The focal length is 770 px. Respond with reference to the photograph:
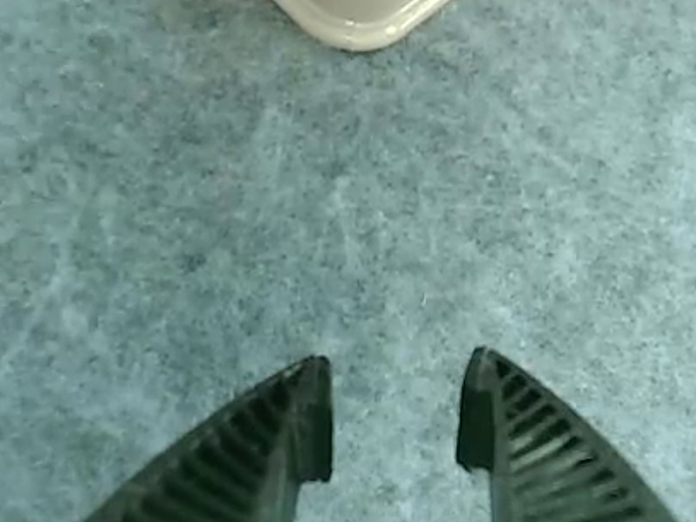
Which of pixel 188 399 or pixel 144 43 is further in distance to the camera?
pixel 144 43

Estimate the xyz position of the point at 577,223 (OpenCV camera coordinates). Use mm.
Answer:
(57, -9, 189)

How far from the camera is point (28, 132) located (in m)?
0.172

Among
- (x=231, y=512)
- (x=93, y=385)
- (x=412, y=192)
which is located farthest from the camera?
(x=412, y=192)

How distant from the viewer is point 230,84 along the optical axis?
185 millimetres

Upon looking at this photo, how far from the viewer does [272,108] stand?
185 mm

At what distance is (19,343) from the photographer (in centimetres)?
15.7

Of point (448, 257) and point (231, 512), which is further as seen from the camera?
point (448, 257)

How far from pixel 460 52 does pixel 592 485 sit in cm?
13.6

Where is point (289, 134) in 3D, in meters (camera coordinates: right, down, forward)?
(-0.014, -0.030, 0.183)

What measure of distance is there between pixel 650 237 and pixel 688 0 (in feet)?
0.270

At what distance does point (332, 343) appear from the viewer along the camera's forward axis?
168mm

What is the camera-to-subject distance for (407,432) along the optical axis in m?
0.164

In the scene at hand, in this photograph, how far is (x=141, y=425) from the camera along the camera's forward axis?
0.156 m

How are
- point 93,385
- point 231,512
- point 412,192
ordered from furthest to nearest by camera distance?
point 412,192
point 93,385
point 231,512

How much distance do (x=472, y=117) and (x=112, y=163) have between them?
0.088 meters

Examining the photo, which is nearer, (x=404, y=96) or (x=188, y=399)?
(x=188, y=399)

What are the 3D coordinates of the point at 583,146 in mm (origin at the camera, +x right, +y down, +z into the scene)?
(62, -30, 197)

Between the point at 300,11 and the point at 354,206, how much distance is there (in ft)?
0.177

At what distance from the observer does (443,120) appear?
19.2cm

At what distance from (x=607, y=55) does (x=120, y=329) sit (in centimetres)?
14.7

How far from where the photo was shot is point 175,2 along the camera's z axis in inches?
7.49

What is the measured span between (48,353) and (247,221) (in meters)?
0.048
